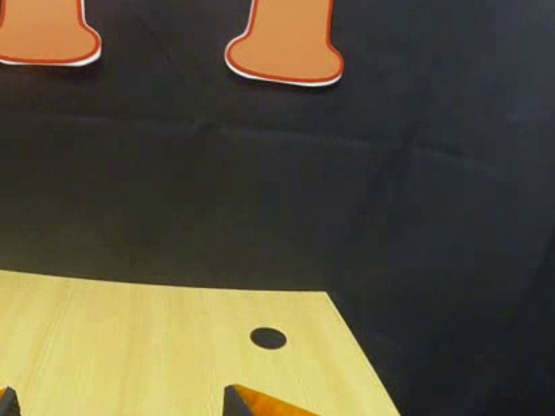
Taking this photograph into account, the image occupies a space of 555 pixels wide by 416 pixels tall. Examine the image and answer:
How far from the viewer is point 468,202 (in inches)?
28.66

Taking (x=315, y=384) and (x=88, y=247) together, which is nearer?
(x=315, y=384)

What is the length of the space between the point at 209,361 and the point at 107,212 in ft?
0.93

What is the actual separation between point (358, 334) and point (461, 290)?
0.23 meters

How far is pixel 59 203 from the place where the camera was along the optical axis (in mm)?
567

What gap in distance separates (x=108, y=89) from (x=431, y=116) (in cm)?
47.8

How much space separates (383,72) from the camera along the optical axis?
58.6cm

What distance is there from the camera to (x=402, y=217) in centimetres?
71.1

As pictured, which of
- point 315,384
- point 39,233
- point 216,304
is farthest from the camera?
point 216,304

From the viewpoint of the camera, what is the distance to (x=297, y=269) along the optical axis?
721 millimetres

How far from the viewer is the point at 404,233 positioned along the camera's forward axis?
2.392 feet

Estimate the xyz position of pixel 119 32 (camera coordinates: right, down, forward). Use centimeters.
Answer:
(-17.8, -24.8, 47.1)

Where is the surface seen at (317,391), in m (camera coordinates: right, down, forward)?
(0.069, 0.254, 0.507)

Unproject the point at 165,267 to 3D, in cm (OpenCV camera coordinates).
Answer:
(-17.4, 10.7, 66.2)

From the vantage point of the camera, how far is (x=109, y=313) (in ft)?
1.89

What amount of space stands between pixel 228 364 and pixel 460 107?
550 mm

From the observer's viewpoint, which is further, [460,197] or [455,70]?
[460,197]

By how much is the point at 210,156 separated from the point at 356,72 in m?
0.25

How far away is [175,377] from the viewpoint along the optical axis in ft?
1.58

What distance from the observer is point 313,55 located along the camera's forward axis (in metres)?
0.55

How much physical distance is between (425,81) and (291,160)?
25.3cm

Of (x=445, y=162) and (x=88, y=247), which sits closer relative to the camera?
(x=88, y=247)

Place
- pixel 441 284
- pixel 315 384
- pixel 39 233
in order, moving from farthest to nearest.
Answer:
pixel 441 284
pixel 39 233
pixel 315 384
